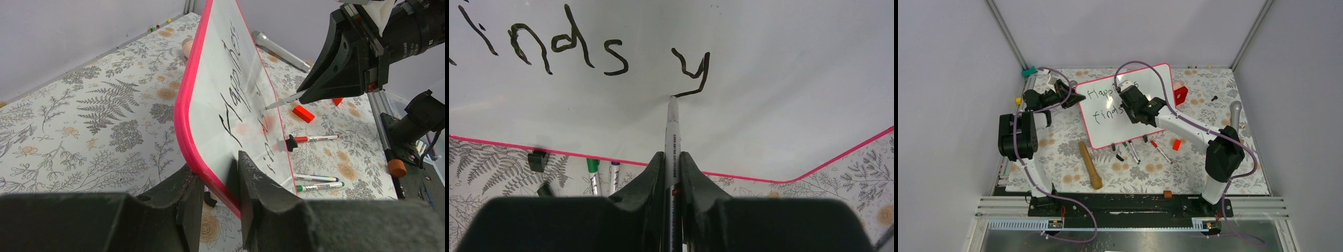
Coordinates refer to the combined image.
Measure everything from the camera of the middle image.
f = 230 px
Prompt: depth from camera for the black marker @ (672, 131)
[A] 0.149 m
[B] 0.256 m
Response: A

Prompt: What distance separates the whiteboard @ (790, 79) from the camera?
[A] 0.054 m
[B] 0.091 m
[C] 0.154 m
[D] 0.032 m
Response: C

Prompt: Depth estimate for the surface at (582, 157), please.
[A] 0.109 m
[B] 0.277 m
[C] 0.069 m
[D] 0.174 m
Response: B

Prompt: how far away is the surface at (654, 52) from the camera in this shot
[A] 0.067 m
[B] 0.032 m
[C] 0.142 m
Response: C

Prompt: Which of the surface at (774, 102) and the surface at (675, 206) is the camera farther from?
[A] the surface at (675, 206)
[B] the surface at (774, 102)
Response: B

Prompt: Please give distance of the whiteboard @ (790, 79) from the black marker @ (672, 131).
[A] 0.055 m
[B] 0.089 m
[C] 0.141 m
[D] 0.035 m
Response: B

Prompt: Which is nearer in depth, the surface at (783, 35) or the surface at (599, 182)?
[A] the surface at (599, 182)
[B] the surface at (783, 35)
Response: B

